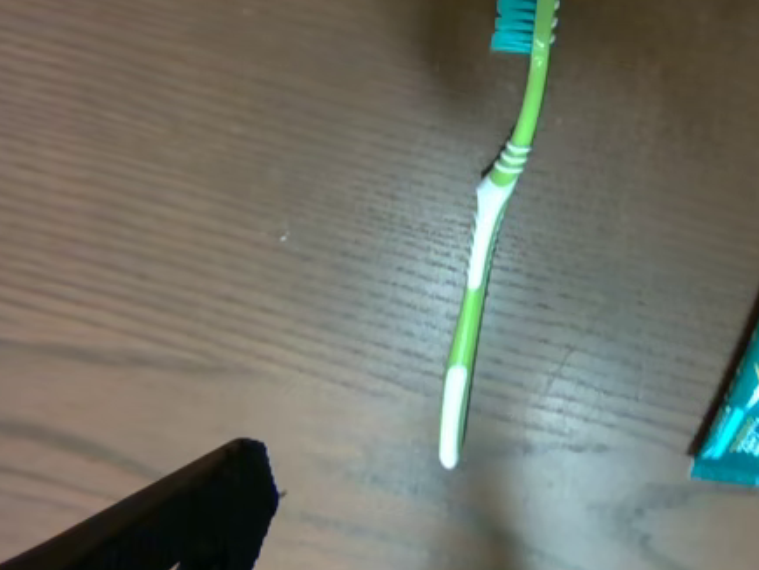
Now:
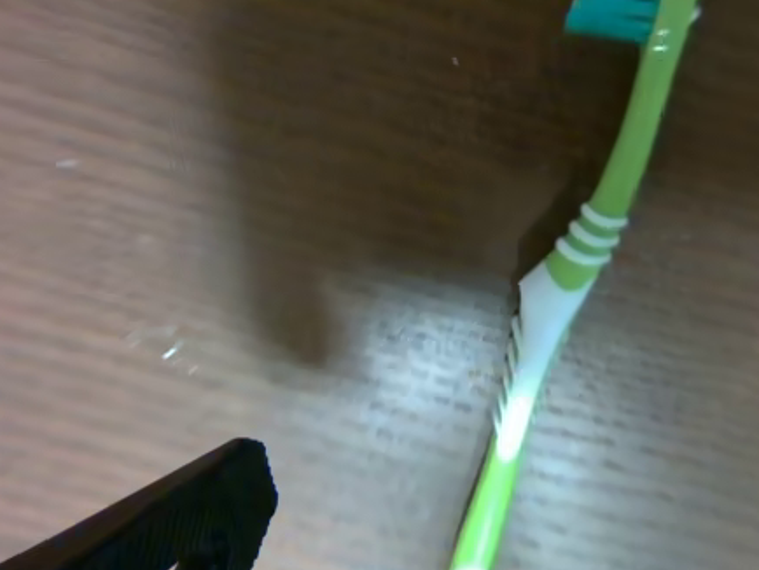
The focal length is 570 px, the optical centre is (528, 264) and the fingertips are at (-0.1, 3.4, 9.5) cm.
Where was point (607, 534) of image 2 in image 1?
[543, 352]
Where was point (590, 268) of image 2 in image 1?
[513, 175]
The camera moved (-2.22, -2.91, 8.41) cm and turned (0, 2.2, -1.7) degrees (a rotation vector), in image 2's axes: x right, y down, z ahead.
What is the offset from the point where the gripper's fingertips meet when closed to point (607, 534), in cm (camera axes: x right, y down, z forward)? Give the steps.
Match in image 1: (543, 352)
Lens distortion: small
Without the rotation = (543, 352) rotated by (0, -2.2, 1.7) degrees = (518, 352)
Disparity in y = 352 - 534 = -182 px
Pixels from centre = 352 - 264 = 88 px
Depth = (focal length × move down - pixels from centre × move ahead) / disparity = (570 × (-2.91) - 88 × 8.41) / (-182) = (-1658.7 - 740.08) / (-182) = -2398.78 / (-182) = 13.2 cm
Right of the camera = (x - centre x) × depth / focal length = (607 - 528) × 13.2 / 570 = 1.8 cm
Down from the camera = (y - centre y) × depth / focal length = (534 - 264) × 13.2 / 570 = 6.3 cm
From the fingertips = (right, down, depth) - fingertips = (1.8, 6.3, 13.2) - (-0.1, 3.4, 9.5) = (1.9, 2.9, 3.7) cm
Between the fingers? no
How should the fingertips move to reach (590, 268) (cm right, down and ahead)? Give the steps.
Match in image 1: (513, 175)
Lens distortion: small
Without the rotation = (513, 175) rotated by (0, -2.2, 1.7) degrees = (494, 174)
Disparity in x = 494 - 590 = -96 px
Pixels from centre = 494 - 528 = -34 px
Depth = (focal length × move right - pixels from centre × move ahead) / disparity = (570 × (-2.22) - (-34) × 8.41) / (-96) = (-1265.4 - (-285.94)) / (-96) = -979.46 / (-96) = 10.2 cm
Right of the camera = (x - centre x) × depth / focal length = (590 - 528) × 10.2 / 570 = 1.1 cm
Down from the camera = (y - centre y) × depth / focal length = (268 - 264) × 10.2 / 570 = 0.1 cm
From the fingertips = (right, down, depth) - fingertips = (1.1, 0.1, 10.2) - (-0.1, 3.4, 9.5) = (1.2, -3.3, 0.7) cm
Between the fingers? no
